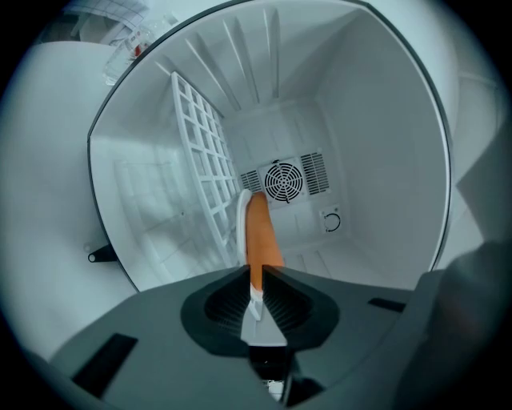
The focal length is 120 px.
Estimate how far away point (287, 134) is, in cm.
22.6
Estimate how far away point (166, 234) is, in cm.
20.4
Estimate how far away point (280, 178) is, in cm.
24.2
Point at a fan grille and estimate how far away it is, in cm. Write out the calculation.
Pixel: (283, 178)
Edge pixels: (270, 168), (297, 196)
Span in the image = sqrt((297 - 270)**2 + (196 - 168)**2) = 39 px
Real span ~ 8.1 cm
Depth = focal length * real span / span in the image = 120 * 8.1 / 39 = 24.9 cm
